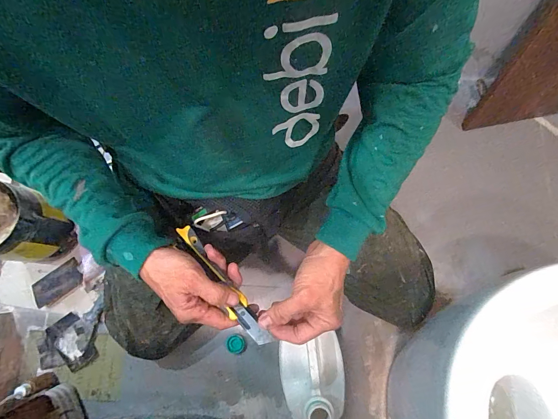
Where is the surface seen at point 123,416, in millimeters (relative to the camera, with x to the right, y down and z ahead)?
(-342, 455, 712)

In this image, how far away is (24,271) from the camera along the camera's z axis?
813mm

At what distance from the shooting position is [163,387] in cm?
73.2

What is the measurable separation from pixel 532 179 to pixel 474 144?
17.5 cm

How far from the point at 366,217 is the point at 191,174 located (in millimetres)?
234

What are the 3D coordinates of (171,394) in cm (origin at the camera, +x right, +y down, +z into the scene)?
(-24.1, 41.6, 72.8)

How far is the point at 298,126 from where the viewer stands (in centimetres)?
41.0

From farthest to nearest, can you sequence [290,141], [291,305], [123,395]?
[123,395]
[290,141]
[291,305]

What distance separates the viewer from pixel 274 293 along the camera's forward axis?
0.773 meters

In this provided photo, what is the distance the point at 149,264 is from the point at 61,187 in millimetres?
135

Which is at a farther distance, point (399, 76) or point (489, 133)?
point (489, 133)

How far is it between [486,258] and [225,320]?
715 mm

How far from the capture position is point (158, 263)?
35.6cm

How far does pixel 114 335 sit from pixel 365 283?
20.14 inches

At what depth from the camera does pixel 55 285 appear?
2.585 feet

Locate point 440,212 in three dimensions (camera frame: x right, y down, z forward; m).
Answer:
(0.426, 0.009, 0.857)

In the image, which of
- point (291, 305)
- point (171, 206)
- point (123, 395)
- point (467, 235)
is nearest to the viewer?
point (291, 305)

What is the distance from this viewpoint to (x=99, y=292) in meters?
0.775

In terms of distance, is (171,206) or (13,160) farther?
(171,206)

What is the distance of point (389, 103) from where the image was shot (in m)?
0.370

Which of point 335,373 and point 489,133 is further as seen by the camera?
point 489,133

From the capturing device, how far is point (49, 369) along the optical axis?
0.750 meters

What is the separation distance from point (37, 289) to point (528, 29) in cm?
125.5
